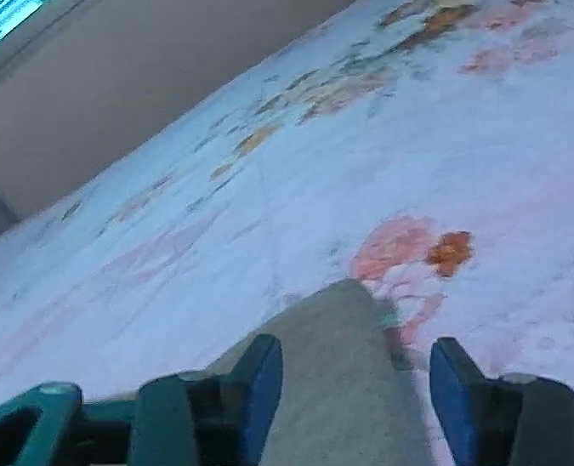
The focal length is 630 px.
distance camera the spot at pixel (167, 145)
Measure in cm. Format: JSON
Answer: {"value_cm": 110.5}
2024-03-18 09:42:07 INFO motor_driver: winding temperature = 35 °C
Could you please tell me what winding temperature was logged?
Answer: The logged winding temperature was 35 °C.
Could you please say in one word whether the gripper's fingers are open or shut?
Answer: Open
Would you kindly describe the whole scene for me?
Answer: A pale sheet-like surface with a pink and orange-brown floral pattern fills most of the view, with a plain greyish area behind it at the upper left. A greyish-brown piece of what looks like cloth lies at the bottom, between the dark fingers of a gripper.
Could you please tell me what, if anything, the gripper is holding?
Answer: It doesn't appear to be gripping anything firmly, though a greyish-brown piece of what looks like cloth lies between its fingers.
